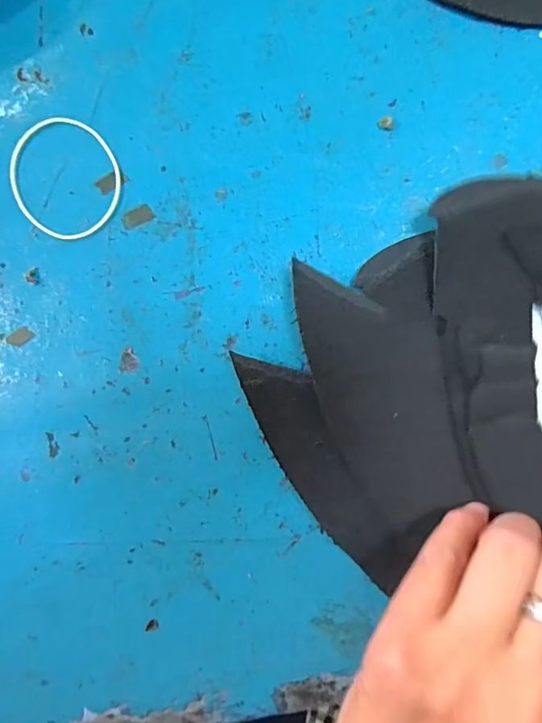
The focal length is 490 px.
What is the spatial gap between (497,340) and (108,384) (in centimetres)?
16.8

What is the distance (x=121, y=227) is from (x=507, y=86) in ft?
0.585

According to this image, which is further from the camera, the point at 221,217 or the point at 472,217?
the point at 221,217

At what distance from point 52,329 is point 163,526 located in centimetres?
10.3

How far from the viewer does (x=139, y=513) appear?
221mm

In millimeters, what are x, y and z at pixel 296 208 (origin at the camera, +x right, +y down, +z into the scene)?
(11, -67, 216)

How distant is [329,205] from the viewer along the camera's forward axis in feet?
0.702

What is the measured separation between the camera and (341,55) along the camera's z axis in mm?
213

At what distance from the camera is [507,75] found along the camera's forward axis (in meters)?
0.204

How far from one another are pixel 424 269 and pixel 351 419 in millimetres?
69

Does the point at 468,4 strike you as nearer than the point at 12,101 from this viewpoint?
Yes

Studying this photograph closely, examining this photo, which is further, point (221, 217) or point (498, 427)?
point (221, 217)

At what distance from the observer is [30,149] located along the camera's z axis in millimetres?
230

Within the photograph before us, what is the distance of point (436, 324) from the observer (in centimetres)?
19.9

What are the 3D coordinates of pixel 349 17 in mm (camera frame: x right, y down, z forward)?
(34, -151, 214)

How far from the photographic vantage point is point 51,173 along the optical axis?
8.98 inches

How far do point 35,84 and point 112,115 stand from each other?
0.043 m

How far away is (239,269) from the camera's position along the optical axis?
0.218m

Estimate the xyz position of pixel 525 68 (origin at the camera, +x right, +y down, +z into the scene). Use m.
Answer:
(0.107, -0.123, 0.204)

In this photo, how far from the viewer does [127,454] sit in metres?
0.222

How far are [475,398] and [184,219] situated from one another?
0.481ft
